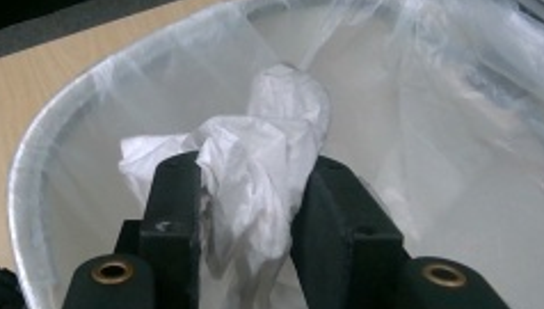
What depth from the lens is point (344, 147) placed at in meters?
0.29

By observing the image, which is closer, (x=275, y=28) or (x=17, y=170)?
(x=17, y=170)

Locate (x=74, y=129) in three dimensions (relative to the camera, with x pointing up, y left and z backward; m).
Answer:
(0.010, 0.079, -0.190)

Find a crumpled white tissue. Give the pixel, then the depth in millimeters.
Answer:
[257, 181], 99 millimeters

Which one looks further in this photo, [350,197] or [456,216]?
[456,216]

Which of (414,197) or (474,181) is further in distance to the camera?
(414,197)

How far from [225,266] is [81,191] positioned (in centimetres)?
12.1

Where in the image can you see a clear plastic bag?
(501, 111)

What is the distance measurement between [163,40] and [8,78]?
36.9 cm

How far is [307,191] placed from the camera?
10.1 centimetres

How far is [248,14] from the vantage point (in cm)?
22.4

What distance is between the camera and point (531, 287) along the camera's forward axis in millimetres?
205

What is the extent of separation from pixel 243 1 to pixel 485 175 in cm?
13.3

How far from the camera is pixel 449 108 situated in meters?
0.23

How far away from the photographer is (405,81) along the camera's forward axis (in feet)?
0.80

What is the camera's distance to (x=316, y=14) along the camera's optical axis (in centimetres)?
23.8

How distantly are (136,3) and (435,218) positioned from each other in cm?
124.4

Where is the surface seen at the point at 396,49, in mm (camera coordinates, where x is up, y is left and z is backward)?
(49, -57, -243)

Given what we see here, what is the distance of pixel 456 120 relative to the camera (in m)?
0.23
